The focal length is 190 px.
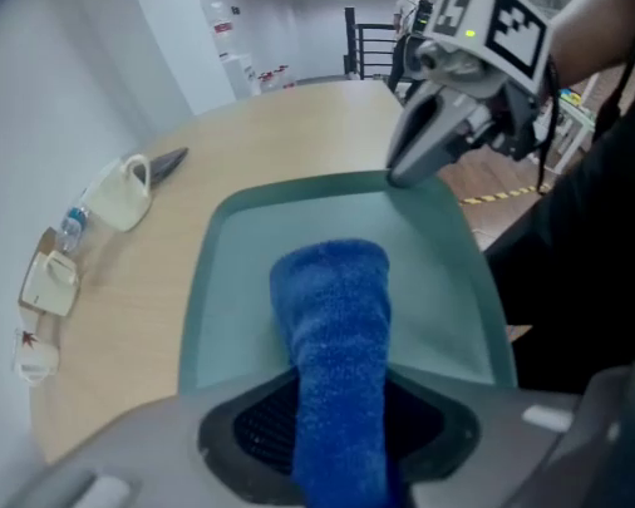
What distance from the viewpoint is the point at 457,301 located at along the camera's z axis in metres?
0.11

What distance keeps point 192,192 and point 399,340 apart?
29.6 cm

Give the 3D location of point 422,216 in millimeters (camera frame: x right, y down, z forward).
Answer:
(94, -35, 155)

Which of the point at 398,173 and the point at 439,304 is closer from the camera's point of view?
the point at 439,304

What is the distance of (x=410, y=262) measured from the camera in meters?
0.14

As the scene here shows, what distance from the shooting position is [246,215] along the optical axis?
7.33 inches

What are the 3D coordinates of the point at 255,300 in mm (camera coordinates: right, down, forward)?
(-48, 35, 139)

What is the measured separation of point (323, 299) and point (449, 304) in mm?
97

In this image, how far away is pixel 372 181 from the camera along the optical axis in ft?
0.58

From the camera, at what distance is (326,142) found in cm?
23.9

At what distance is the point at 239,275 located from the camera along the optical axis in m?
0.15

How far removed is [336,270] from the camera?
3.77 inches

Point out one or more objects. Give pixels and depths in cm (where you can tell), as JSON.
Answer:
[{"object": "tray floor", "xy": [447, 291], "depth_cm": 11.9}, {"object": "roll", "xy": [331, 319]}]

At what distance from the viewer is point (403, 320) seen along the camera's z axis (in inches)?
4.51

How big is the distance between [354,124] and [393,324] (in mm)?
284

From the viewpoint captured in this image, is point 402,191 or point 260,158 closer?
point 402,191

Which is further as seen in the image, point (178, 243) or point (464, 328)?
point (178, 243)

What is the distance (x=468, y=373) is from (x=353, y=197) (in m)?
0.17
